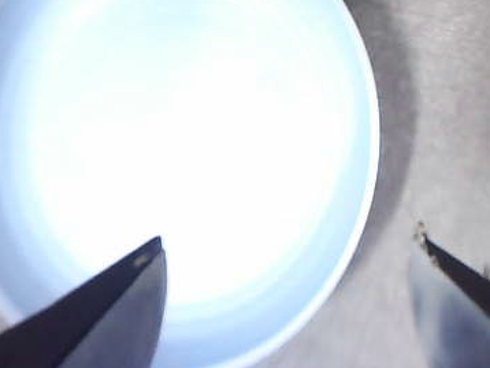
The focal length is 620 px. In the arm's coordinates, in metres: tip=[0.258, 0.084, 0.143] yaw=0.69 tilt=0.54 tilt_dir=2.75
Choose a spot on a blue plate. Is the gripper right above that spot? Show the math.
Blue plate: at (162, 137)
Where the gripper would land: (379, 238)
Offset right in the image ≈ -0.099 m
Offset up in the image ≈ 0.044 m
Image right, in the arm's axes = (cos(yaw), sin(yaw)) = (cos(0.69), sin(0.69)) = (0.771, 0.637)
Image up, in the arm's axes = (-sin(yaw), cos(yaw)) = (-0.637, 0.771)
Move = offset right · image right + offset up · image up = -0.099 · (0.771, 0.637) + 0.044 · (-0.637, 0.771) = (-0.104, -0.029) m
Target = tip + move = (0.258, 0.084) + (-0.104, -0.029) = (0.154, 0.055) m
Length of the move = √((-0.104)² + (-0.029)²) = 0.108 m
Lined up (within 0.02 m)? 0.108 ≥ 0.02, so no
